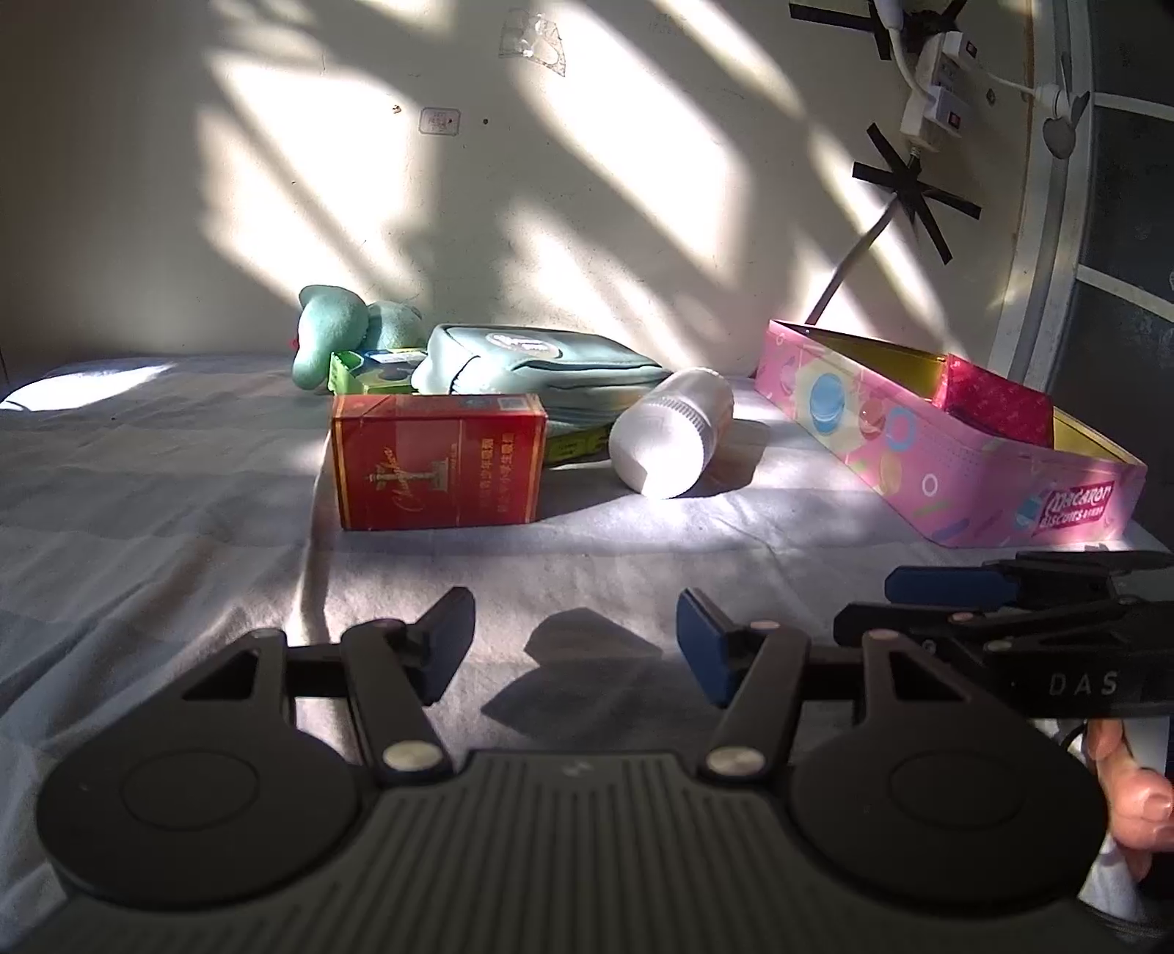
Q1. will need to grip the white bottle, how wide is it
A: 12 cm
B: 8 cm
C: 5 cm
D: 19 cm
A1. C

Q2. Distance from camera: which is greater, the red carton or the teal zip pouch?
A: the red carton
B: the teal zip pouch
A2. B

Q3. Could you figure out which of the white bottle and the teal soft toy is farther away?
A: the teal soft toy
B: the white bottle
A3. A

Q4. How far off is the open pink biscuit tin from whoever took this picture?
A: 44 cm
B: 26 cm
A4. B

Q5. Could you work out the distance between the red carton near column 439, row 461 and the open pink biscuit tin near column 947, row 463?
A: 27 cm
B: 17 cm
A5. A

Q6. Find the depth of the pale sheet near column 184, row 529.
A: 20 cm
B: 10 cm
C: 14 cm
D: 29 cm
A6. A

